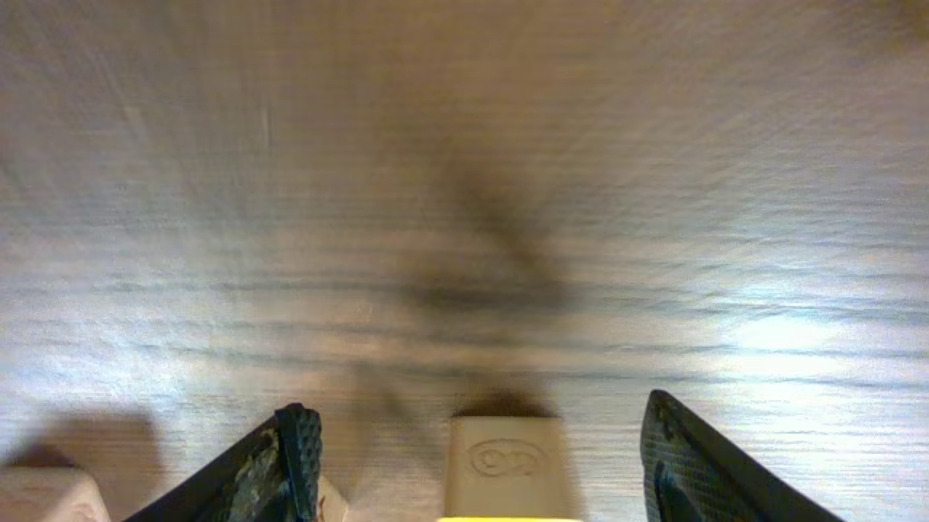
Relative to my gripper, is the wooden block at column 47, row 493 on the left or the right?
Pretty sure it's left.
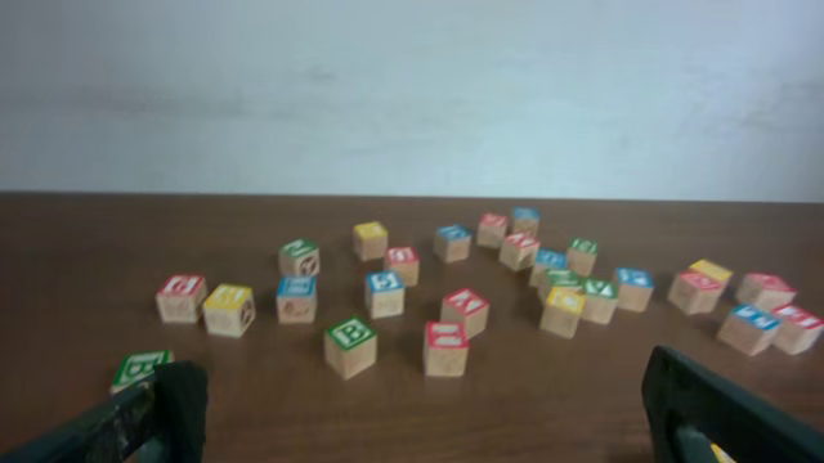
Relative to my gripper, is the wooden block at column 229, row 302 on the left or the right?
Pretty sure it's left.
